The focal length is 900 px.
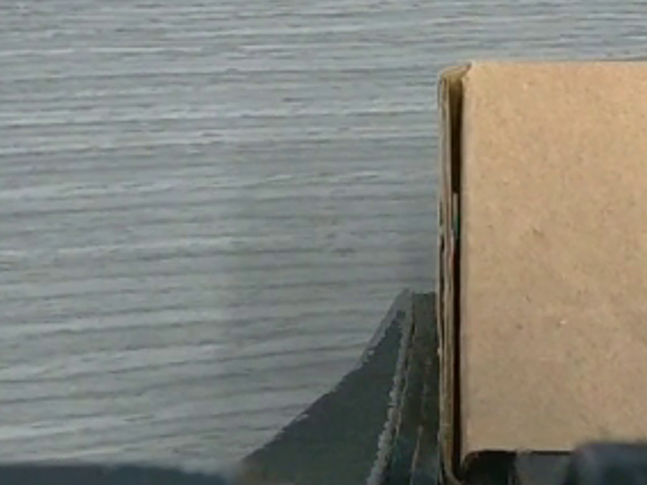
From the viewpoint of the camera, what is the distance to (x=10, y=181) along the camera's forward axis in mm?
205

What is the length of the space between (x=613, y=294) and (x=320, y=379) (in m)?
0.105

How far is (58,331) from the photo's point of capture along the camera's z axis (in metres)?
0.193

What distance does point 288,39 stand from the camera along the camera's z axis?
0.693 ft

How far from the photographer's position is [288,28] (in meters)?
0.212

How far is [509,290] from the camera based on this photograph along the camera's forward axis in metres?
0.090

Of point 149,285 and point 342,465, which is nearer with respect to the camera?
point 342,465

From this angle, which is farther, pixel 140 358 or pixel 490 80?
pixel 140 358

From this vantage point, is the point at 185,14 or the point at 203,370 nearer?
the point at 203,370

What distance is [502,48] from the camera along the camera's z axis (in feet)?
0.678

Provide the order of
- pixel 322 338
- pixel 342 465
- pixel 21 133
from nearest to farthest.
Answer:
pixel 342 465, pixel 322 338, pixel 21 133

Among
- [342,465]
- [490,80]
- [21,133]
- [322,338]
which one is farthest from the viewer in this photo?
[21,133]

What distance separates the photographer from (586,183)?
0.094 metres

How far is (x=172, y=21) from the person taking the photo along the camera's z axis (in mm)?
215

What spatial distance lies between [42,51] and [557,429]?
0.169 metres

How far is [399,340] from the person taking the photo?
12.4cm

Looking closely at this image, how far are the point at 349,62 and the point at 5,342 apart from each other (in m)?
0.094

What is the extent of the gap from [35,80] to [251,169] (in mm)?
54

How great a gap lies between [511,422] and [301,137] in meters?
0.128

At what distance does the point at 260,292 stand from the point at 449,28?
0.251ft

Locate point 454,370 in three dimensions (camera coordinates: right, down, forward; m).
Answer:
(0.013, 0.013, 0.090)

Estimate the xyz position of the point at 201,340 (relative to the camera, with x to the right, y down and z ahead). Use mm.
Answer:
(-24, 20, 190)

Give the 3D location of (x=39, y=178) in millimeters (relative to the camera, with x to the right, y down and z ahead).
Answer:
(-60, -14, 205)
